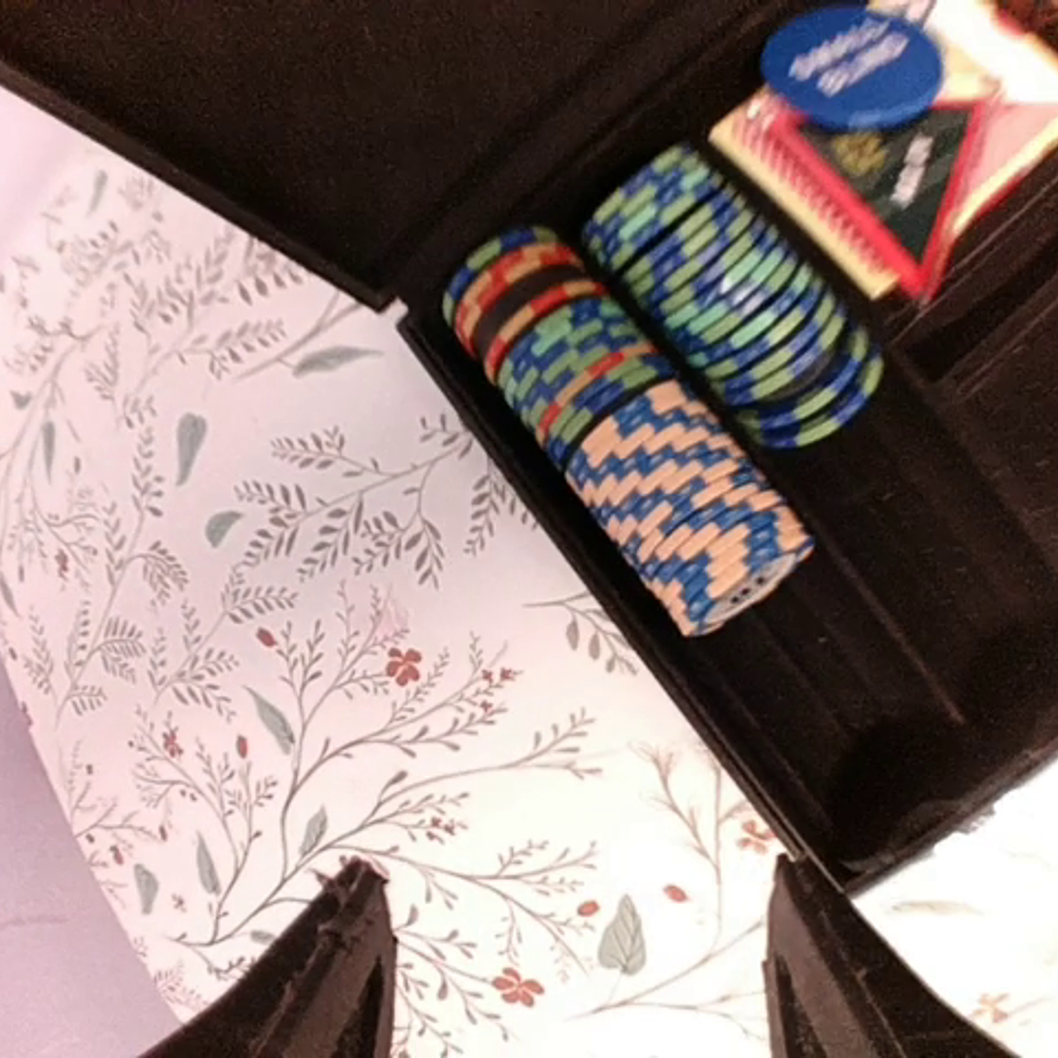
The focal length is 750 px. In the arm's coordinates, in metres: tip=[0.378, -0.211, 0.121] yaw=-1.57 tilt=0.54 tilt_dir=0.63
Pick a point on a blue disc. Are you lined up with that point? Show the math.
Blue disc: at (851, 67)
Where the gripper would land: (704, 720)
Offset right in the image ≈ 0.043 m
Offset up in the image ≈ 0.164 m
Image right, in the arm's axes = (cos(yaw), sin(yaw)) = (cos(-1.57), sin(-1.57)) = (0.001, -1.000)
Image up, in the arm's axes = (-sin(yaw), cos(yaw)) = (1.000, 0.001)
Move = offset right × image right + offset up × image up = 0.043 × (0.001, -1.000) + 0.164 × (1.000, 0.001) = (0.164, -0.043) m
Target = tip + move = (0.378, -0.211) + (0.164, -0.043) = (0.542, -0.254) m
Length of the move = √(0.164² + (-0.043)²) = 0.170 m
Lined up (within 0.02 m)? 0.170 ≥ 0.02, so no
